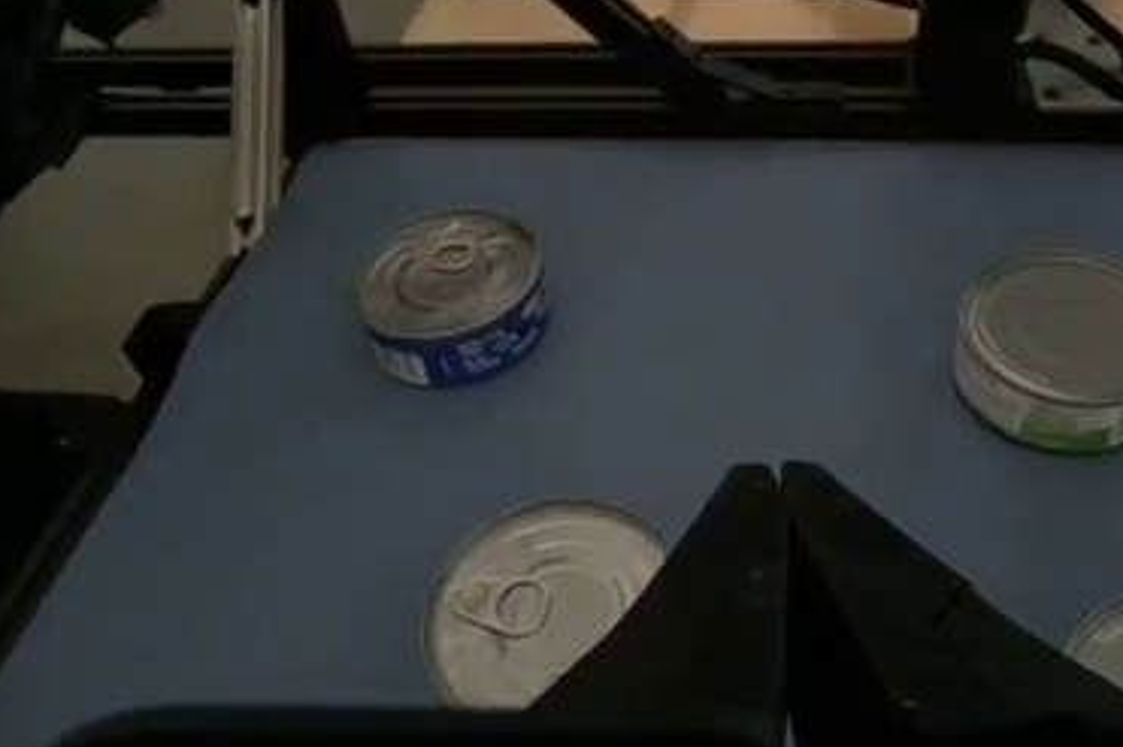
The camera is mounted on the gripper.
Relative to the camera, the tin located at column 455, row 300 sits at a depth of 42.3 cm.
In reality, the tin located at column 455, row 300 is 7.8 cm wide.
